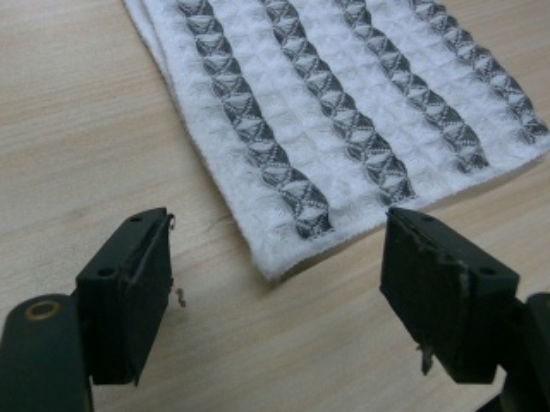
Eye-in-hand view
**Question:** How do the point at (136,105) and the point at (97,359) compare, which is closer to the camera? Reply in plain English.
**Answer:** The point at (97,359) is closer.

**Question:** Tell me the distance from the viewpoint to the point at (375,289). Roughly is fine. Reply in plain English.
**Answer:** About 12 centimeters.

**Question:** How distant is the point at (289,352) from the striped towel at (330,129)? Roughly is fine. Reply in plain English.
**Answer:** About 8 centimeters.

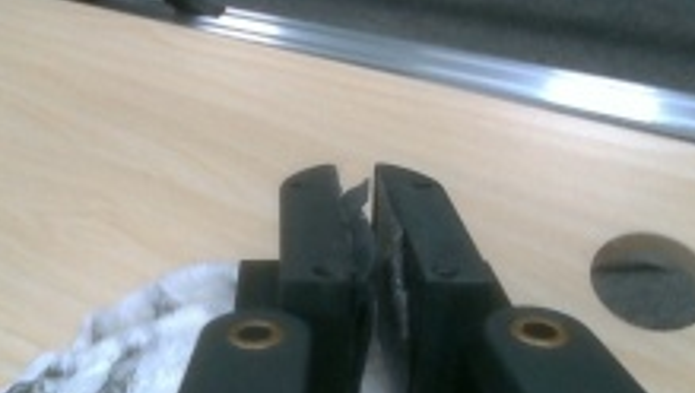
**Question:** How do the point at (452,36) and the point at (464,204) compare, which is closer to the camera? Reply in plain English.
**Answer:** The point at (464,204) is closer.

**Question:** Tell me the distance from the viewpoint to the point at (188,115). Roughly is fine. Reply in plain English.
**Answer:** About 42 centimeters.

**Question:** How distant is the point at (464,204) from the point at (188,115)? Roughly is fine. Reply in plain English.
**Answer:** About 18 centimeters.

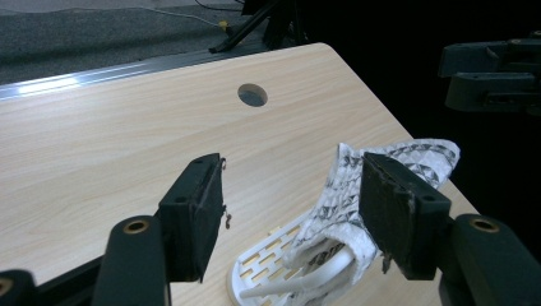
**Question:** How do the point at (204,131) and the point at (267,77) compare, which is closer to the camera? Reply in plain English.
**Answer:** The point at (204,131) is closer.

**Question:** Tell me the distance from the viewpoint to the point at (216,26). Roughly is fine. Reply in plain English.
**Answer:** About 154 centimeters.

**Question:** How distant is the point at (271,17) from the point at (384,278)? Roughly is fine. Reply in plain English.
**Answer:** About 139 centimeters.

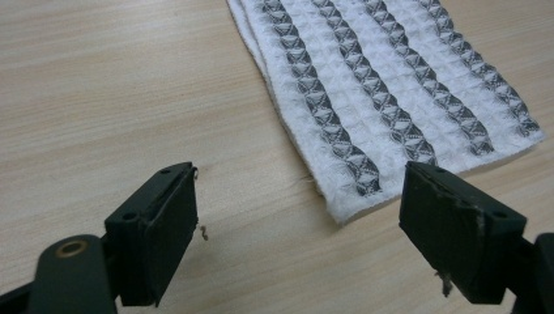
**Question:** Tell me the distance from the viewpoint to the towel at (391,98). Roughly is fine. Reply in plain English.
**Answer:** About 16 centimeters.

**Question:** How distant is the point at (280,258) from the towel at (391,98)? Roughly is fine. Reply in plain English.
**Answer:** About 11 centimeters.

